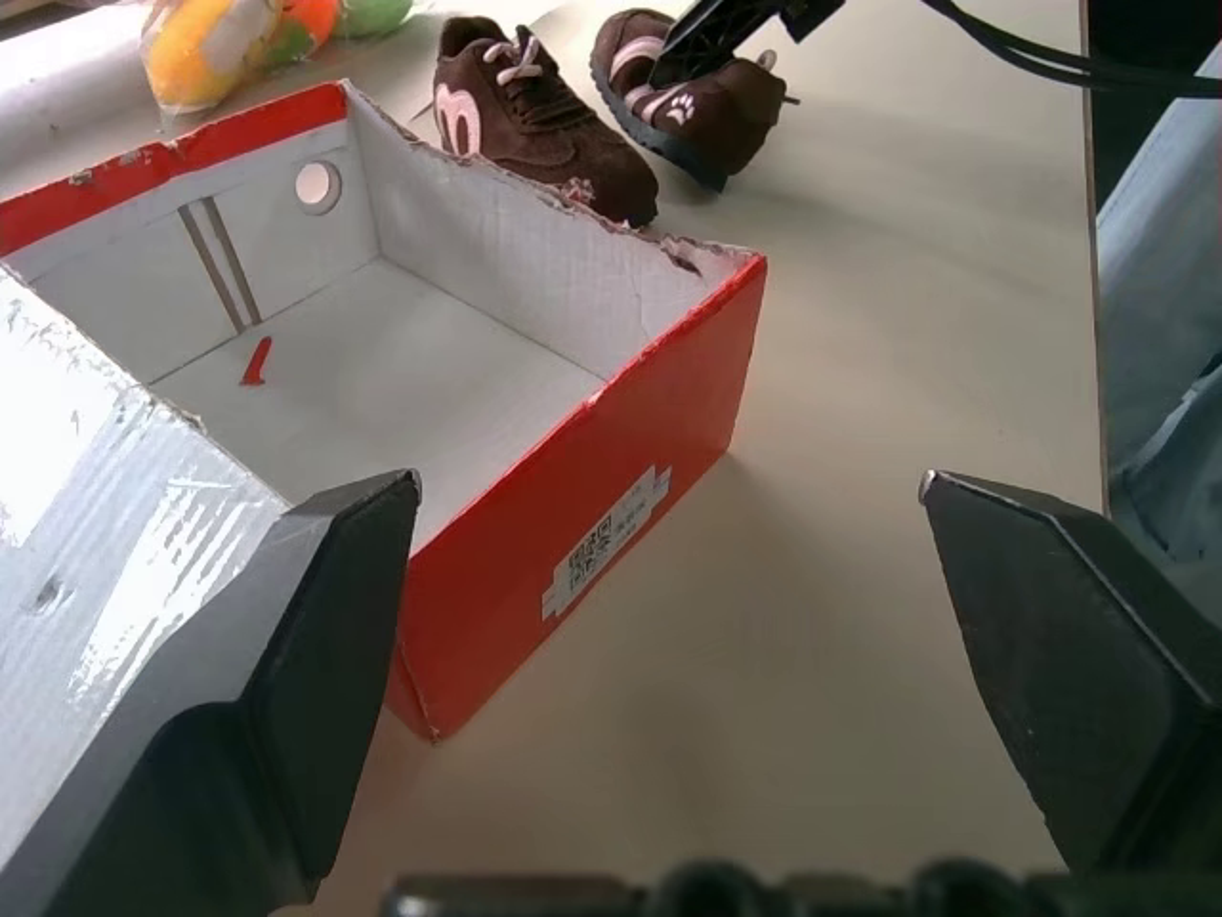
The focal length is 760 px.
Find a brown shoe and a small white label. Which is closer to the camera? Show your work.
Brown shoe: at (506, 109), depth: about 30.0 cm
Small white label: at (625, 516), depth: about 18.4 cm
Depths: 18.4 < 30.0
Closer to the camera: small white label
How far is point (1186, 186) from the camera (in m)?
0.64
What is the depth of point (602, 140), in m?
0.30
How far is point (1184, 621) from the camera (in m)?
0.07
